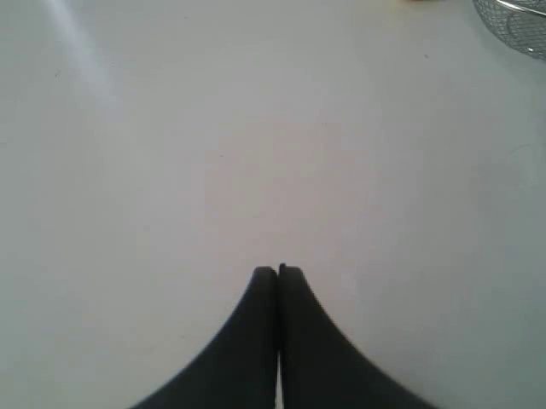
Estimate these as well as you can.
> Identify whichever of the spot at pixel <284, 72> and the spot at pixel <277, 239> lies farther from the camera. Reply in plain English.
I think the spot at pixel <284, 72>.
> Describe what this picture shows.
A black two-fingered gripper points over a mostly empty pale surface, with part of a wire mesh object in the top right corner and a bit of something yellowish at the top edge.
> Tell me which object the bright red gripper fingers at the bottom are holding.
The gripper fingers at the bottom are black, not bright red, and they aren't holding anything.
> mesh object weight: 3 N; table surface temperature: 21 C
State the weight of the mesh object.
The mesh object's weight is 3 N.
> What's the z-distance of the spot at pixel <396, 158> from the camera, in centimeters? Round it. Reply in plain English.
Estimated at 30cm.
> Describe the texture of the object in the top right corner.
Fine wire mesh
